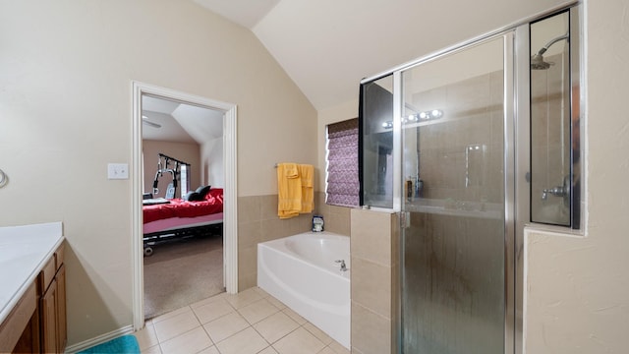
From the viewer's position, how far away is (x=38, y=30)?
55.6 inches

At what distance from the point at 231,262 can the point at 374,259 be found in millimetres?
1574

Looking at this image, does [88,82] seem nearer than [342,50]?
Yes

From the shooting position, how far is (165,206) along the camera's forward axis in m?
3.68

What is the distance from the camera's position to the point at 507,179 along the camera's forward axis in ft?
3.19

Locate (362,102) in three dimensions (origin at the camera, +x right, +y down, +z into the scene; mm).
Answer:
(330, -513, 1554)

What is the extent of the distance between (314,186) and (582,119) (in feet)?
8.58

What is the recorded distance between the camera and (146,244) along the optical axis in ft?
11.9

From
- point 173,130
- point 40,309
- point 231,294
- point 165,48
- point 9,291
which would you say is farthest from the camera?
point 173,130

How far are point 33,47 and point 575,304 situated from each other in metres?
2.84

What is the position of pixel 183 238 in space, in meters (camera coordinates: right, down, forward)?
(-2.51, 1.18, 4.30)

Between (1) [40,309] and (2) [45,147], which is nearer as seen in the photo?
(1) [40,309]

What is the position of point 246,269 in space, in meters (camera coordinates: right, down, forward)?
(-0.72, 0.98, 2.37)

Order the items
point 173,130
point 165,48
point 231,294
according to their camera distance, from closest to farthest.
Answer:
point 165,48 → point 231,294 → point 173,130

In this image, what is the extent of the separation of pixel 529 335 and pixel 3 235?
256cm

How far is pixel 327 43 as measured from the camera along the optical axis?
7.27 feet

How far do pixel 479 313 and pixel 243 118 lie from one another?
236 centimetres

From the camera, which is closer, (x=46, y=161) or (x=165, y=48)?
(x=46, y=161)

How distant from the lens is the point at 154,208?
3527 mm

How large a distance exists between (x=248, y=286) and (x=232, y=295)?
0.18 m

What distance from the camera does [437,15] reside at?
5.31 feet

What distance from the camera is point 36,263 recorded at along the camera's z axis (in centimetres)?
104

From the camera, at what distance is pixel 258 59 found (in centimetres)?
248
